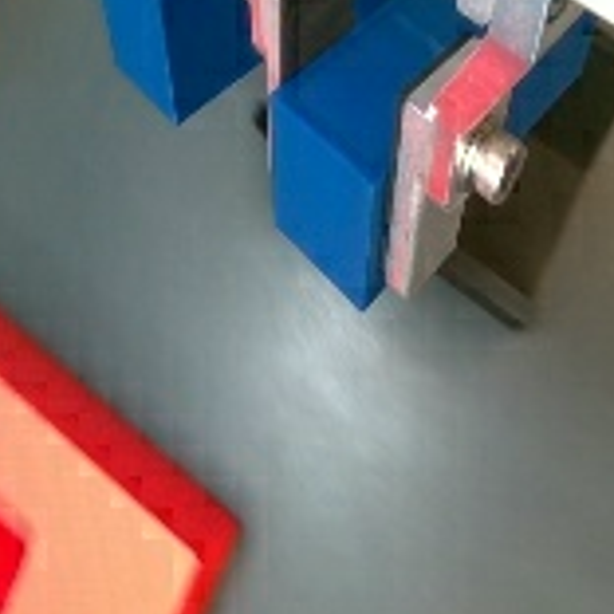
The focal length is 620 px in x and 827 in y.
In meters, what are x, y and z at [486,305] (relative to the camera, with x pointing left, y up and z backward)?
(-0.070, 0.001, -0.241)

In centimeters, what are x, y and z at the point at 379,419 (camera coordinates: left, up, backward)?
(-3.2, -3.7, -27.3)

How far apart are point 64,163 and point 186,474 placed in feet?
0.43

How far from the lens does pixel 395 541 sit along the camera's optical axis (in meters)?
0.27

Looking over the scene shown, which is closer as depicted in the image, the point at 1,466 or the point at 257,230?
the point at 1,466

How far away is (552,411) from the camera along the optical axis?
0.847ft

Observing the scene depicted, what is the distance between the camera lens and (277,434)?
0.28 metres

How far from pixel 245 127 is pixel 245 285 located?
0.06m

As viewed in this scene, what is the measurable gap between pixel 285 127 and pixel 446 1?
0.05 metres

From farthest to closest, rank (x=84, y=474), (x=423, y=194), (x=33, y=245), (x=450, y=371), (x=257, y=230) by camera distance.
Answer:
1. (x=33, y=245)
2. (x=257, y=230)
3. (x=450, y=371)
4. (x=84, y=474)
5. (x=423, y=194)

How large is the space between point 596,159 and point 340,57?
161 mm

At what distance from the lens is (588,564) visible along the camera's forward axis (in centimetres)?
25.2

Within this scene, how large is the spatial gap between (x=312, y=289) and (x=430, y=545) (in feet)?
0.33

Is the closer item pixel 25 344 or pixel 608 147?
pixel 608 147

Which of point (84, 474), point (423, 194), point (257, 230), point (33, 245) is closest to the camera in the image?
point (423, 194)

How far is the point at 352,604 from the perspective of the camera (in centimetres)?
27.2

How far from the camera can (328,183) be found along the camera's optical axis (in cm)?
13.6

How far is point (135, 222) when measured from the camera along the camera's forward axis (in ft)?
0.99

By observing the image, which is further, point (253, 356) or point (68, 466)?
point (253, 356)

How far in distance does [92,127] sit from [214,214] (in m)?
0.07

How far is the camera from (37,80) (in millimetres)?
317

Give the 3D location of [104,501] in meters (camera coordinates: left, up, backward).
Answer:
(0.079, -0.057, -0.241)

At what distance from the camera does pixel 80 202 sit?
1.012ft
